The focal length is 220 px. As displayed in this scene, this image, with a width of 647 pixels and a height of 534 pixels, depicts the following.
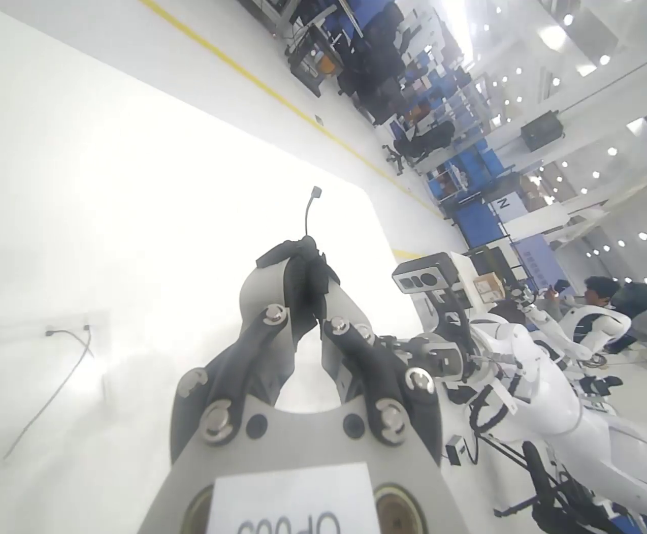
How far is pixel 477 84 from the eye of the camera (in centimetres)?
509.2

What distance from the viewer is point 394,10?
9.636ft

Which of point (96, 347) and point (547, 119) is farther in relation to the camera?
point (547, 119)

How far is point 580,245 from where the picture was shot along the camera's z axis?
5.189 meters

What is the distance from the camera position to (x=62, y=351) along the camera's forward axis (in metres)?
0.190

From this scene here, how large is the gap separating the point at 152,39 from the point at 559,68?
7492mm

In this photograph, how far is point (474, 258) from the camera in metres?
3.150

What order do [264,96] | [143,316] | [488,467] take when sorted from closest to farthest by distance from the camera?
[143,316] < [264,96] < [488,467]

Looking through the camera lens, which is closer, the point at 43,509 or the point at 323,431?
the point at 323,431

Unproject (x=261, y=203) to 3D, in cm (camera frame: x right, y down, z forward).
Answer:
(-12.9, -13.0, 45.1)

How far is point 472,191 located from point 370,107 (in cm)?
352.4

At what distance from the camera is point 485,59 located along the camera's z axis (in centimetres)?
526.2

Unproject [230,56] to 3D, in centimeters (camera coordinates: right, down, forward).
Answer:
(-76.3, -170.7, 177.2)

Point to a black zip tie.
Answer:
[316, 193]

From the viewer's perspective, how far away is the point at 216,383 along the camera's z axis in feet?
0.221

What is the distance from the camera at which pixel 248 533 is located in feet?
0.138

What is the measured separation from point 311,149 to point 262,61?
94.0cm

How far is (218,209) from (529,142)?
7.061m
